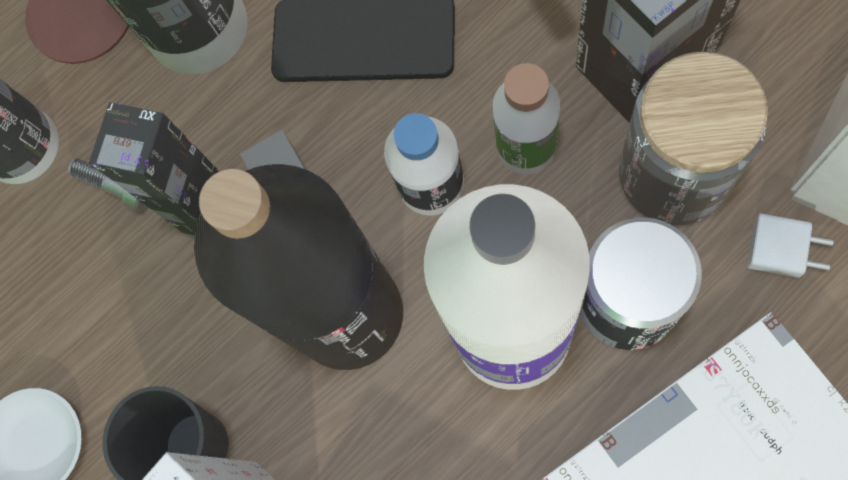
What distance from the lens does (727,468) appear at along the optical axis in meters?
0.679

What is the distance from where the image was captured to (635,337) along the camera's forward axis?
2.203 feet

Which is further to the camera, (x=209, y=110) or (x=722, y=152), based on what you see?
(x=209, y=110)

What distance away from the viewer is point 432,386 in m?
0.744

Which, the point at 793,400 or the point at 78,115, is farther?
the point at 78,115

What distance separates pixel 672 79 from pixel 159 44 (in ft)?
1.302

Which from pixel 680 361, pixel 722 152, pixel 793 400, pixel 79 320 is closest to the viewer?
pixel 722 152

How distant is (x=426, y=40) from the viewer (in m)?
0.806

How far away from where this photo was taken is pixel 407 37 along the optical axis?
2.652 feet

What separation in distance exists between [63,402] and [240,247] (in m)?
0.346

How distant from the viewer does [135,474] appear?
26.74 inches

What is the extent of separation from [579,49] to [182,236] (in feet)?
1.141

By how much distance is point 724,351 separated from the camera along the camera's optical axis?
2.291ft

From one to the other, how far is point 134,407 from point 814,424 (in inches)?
18.54

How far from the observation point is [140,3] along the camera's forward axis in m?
0.709

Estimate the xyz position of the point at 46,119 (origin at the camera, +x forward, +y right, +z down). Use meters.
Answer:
(0.814, -0.312, -0.100)

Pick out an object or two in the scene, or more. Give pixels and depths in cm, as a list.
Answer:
- phone (363, 40): 81.2 cm
- jar (692, 137): 62.9 cm

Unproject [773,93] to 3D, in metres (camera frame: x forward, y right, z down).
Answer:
(0.773, 0.274, -0.115)
